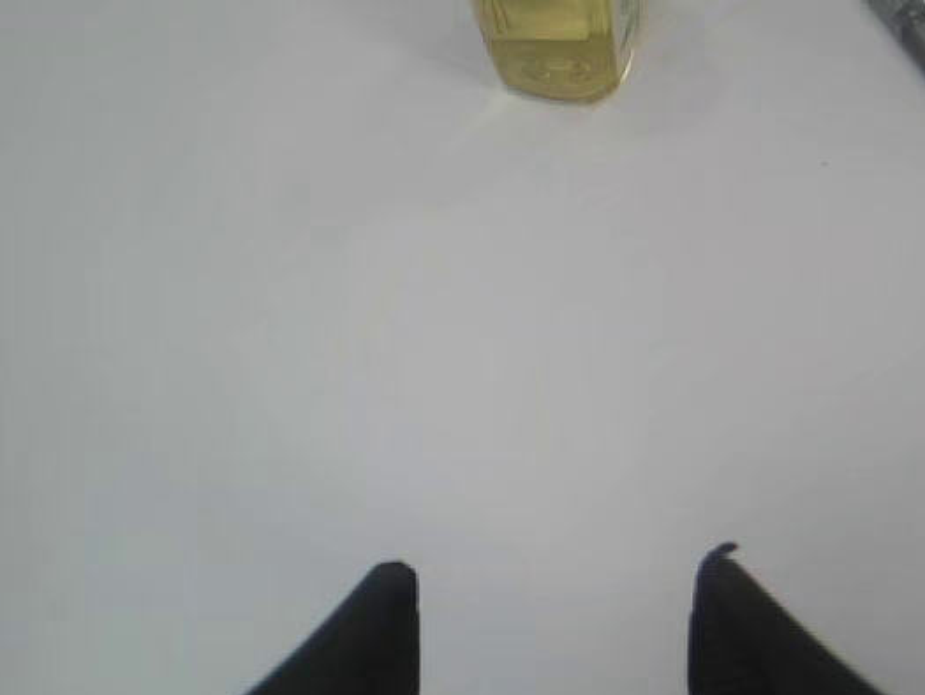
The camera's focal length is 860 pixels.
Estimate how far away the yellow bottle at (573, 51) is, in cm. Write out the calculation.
Physical size ≈ 6.1 cm
Edges: (488, 51), (631, 51)
Size in pixels = 631 − 488 = 143 px
Distance from the camera = focal length × physical size / size in pixels = 860 × 6.1 / 143 = 36.7 cm
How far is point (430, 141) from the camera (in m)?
0.394
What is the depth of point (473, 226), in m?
0.384
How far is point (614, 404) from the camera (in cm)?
36.3
